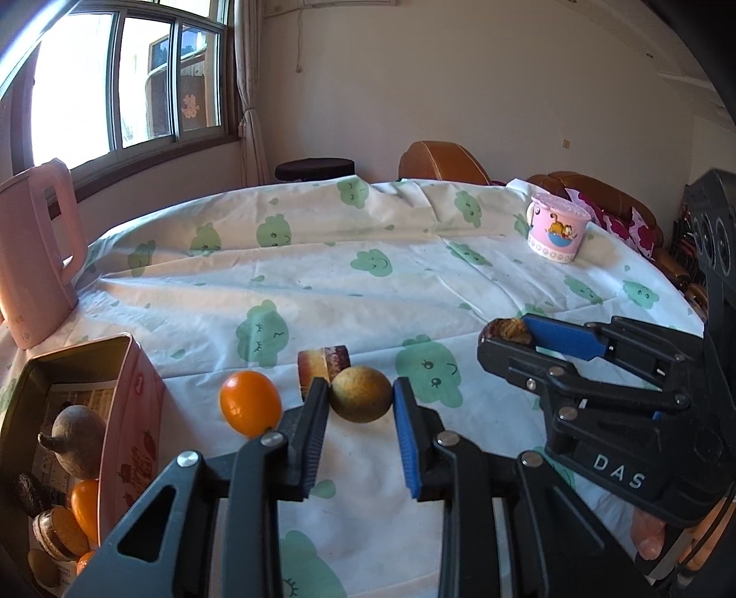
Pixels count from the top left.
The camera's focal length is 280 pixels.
**What distance is the point at <223, 167> from the camera at?
(1) 355 millimetres (2) 769 millimetres (3) 3609 millimetres (4) 1666 millimetres**
4

**depth from camera for the point at <272, 284>
(1) 560 millimetres (2) 61 millimetres (3) 128 millimetres (4) 267 millimetres**
4

**The point at <289, 437>: less than 200 millimetres from camera?
(1) Yes (2) No**
1

**please estimate depth for the point at <335, 190>
(1) 719 millimetres (2) 358 millimetres (3) 1443 millimetres**
2

